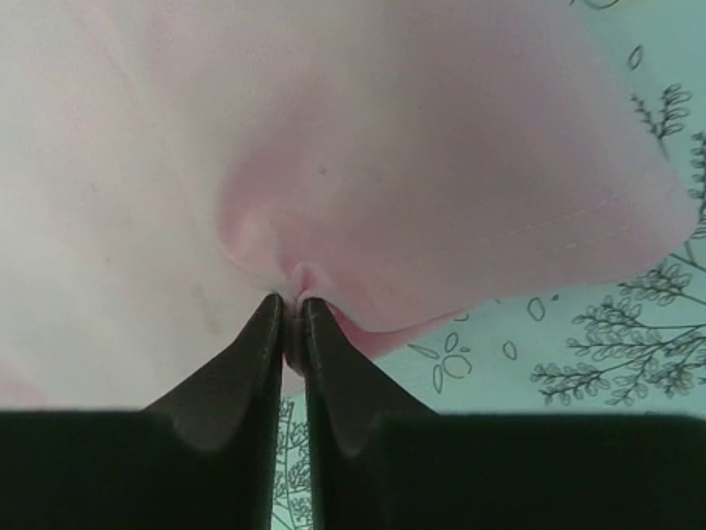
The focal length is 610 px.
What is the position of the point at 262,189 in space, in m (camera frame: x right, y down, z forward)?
(-0.025, -0.021, 0.165)

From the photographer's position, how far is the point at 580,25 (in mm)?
130

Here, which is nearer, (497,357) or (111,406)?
(497,357)

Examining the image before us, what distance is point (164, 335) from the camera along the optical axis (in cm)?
19.9

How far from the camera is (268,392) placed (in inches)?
3.45

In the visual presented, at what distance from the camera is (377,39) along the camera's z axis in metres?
0.140

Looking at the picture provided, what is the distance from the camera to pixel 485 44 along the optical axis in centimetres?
13.6

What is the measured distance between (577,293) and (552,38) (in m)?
0.065

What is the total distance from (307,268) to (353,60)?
0.059 meters

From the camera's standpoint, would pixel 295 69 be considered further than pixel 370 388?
Yes

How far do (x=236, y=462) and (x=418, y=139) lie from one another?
4.62 inches

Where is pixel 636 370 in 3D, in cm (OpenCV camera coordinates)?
(7.5, 2.8, 17.0)

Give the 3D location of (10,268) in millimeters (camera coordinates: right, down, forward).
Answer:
(-116, 2, 198)

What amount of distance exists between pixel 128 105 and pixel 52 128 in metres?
0.027

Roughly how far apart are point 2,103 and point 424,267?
13.0cm

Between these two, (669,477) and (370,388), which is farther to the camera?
(370,388)

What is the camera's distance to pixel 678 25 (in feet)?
0.417

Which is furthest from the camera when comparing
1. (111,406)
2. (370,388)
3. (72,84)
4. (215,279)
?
(111,406)

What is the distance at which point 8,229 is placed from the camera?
7.45 inches

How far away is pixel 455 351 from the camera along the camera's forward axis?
0.179 meters

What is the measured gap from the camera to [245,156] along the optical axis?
160 millimetres

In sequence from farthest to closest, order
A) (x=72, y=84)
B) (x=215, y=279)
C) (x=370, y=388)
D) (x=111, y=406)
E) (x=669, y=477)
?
1. (x=111, y=406)
2. (x=215, y=279)
3. (x=72, y=84)
4. (x=370, y=388)
5. (x=669, y=477)

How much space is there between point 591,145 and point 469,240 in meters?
0.037
